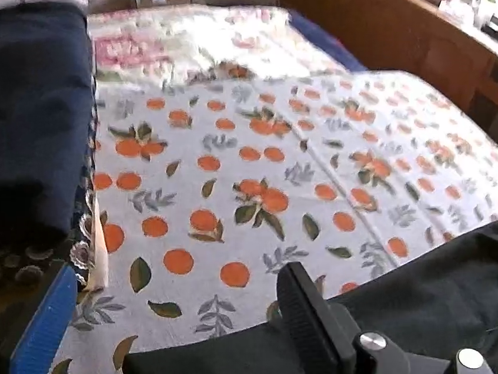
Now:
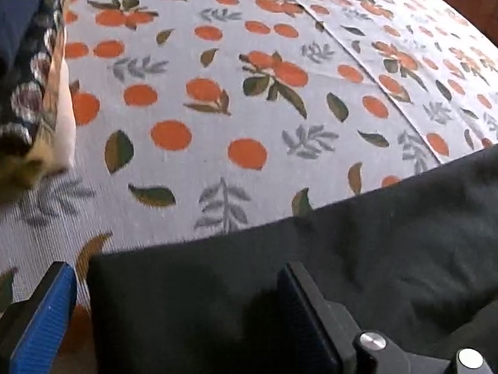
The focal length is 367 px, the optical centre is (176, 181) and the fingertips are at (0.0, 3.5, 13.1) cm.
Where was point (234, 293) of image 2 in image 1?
out of view
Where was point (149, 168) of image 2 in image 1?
[162, 288]
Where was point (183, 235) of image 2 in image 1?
[187, 338]
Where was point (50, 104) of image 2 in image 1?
[92, 246]
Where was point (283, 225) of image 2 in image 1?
[257, 331]
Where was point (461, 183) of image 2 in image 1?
[411, 283]
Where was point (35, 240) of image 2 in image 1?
[83, 340]
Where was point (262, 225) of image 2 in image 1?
[243, 329]
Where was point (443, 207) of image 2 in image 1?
[390, 307]
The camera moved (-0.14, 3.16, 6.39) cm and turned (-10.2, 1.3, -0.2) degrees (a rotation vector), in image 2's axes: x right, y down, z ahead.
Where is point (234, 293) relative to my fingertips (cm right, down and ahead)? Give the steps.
Same point in image 1: out of view, so can't triangulate
Depth ≈ 12.1 cm
Right of the camera = (x - centre x) * depth / focal length = (234 - 176) * 12.1 / 367 = 1.9 cm
Down from the camera = (y - centre y) * depth / focal length = (293 - 181) * 12.1 / 367 = 3.7 cm
From the fingertips = (right, down, depth) - fingertips = (1.9, 3.7, 12.1) - (0.0, 3.5, 13.1) = (1.9, 0.2, -1.0) cm
Is that point where the fingertips would close? maybe
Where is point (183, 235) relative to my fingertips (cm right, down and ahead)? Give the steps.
Same point in image 1: (187, 338)
Lens distortion: too large to triangulate
Depth ≈ 14.5 cm
Right of the camera = (x - centre x) * depth / focal length = (183 - 176) * 14.5 / 367 = 0.3 cm
Down from the camera = (y - centre y) * depth / focal length = (235 - 181) * 14.5 / 367 = 2.1 cm
From the fingertips = (right, down, depth) - fingertips = (0.3, 2.1, 14.5) - (0.0, 3.5, 13.1) = (0.3, -1.4, 1.4) cm
Is that point where the fingertips would close? no
